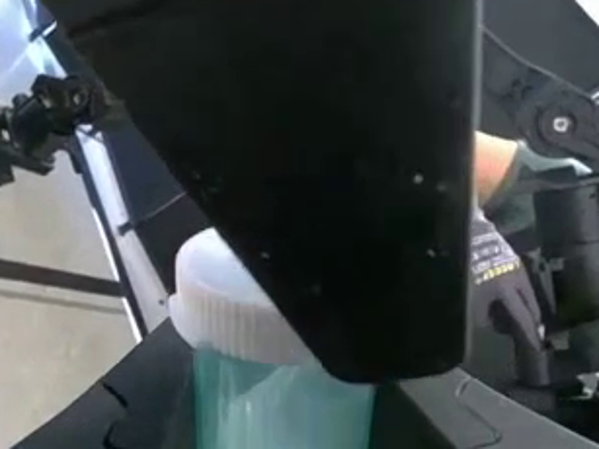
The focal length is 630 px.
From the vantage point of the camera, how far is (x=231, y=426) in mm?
75

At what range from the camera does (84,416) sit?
0.064 meters

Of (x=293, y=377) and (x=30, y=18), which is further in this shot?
(x=30, y=18)

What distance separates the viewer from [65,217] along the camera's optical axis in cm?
221.0

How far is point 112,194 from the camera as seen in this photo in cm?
253.6

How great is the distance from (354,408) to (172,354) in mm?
24

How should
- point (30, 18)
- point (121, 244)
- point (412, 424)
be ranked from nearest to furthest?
point (412, 424) < point (121, 244) < point (30, 18)

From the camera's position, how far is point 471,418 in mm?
69

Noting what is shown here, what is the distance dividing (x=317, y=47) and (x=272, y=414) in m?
0.044

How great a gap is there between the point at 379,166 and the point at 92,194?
257.6 centimetres

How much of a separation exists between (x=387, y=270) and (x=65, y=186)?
245.7cm

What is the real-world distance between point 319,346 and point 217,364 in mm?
16

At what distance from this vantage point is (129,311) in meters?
2.217

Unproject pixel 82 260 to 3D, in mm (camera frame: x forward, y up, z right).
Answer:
(2142, -128, -763)

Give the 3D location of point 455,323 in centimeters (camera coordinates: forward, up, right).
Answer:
(6.1, -0.9, 1.4)

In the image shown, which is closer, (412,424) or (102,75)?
(102,75)

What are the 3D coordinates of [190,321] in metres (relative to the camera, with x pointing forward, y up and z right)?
(0.074, -0.011, -0.013)

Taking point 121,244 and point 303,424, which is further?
point 121,244

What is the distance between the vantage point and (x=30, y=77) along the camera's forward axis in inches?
97.61

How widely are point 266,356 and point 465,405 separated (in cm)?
2.2

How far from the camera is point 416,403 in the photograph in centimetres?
7.2

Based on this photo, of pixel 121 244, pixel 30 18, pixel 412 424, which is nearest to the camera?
pixel 412 424

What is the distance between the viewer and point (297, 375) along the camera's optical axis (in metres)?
0.072
